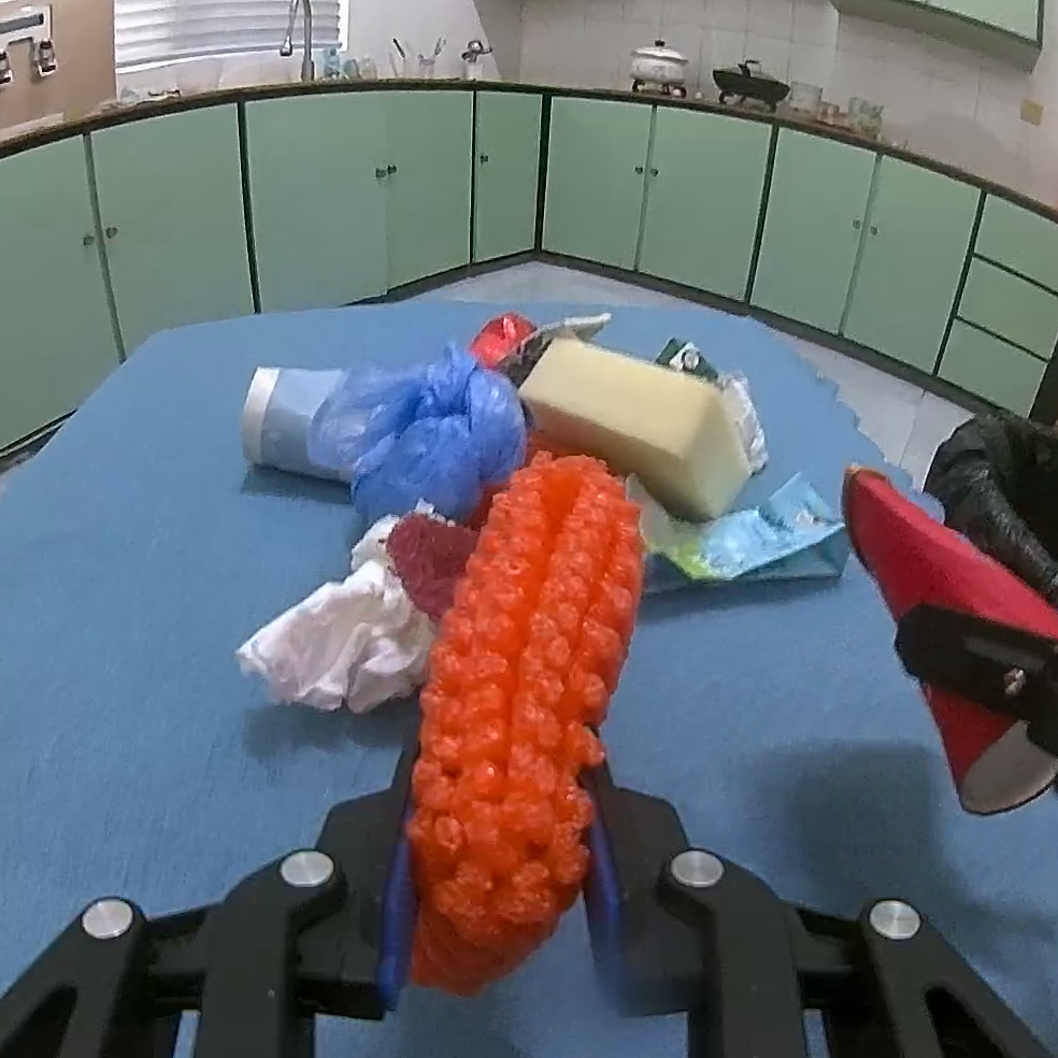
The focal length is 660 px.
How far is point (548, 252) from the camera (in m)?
2.57
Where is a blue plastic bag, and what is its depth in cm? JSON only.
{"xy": [434, 432], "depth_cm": 25.4}
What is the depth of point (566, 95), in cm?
207.5
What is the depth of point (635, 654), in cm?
24.8
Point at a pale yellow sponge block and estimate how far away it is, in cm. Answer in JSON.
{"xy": [656, 423], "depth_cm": 25.7}
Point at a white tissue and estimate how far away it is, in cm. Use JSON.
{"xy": [357, 641], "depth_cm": 20.1}
